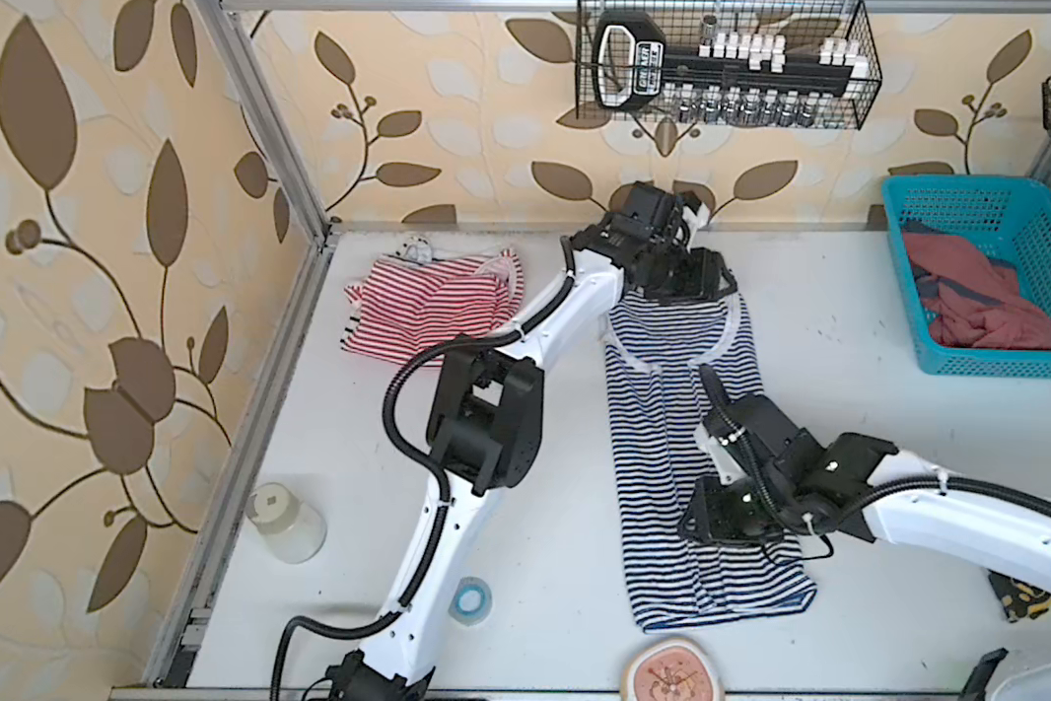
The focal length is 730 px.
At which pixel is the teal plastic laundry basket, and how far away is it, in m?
(1001, 282), 1.133 m
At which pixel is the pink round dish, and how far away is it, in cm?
(673, 693), 76.1 cm
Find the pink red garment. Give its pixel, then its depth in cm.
(959, 318), 105.8 cm
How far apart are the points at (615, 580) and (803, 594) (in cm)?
21.7
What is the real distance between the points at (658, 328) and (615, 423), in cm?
17.6
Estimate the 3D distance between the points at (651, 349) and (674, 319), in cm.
6.8
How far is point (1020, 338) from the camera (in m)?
1.018
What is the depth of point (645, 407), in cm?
100.7
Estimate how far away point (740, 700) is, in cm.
78.4
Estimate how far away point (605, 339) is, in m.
1.067
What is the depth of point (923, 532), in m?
0.551
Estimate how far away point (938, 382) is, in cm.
102.9
